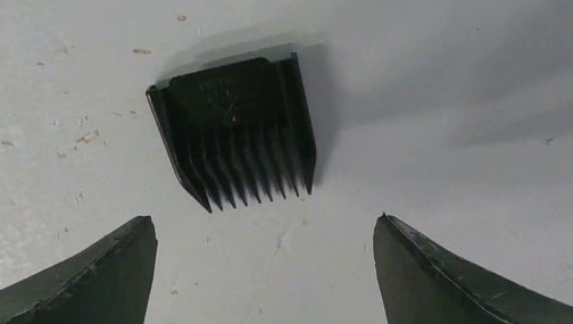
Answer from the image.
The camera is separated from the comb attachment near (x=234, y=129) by 16 cm.
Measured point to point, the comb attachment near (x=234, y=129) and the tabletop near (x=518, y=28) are 9 cm apart.
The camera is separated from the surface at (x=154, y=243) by 14 cm.
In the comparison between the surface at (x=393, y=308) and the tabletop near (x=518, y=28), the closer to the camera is the surface at (x=393, y=308).
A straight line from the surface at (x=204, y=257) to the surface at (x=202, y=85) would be 7 cm long.
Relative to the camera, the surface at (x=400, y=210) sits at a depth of 18 cm.
